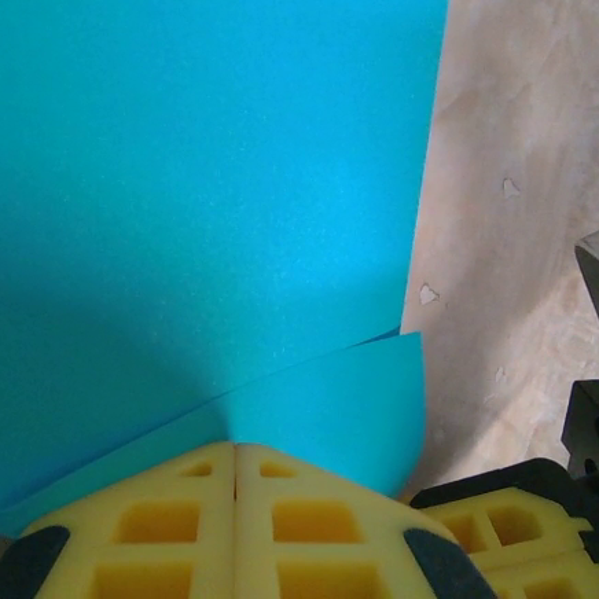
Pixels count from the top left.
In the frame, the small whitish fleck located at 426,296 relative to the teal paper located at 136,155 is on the right.
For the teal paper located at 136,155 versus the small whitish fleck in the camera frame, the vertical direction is up.
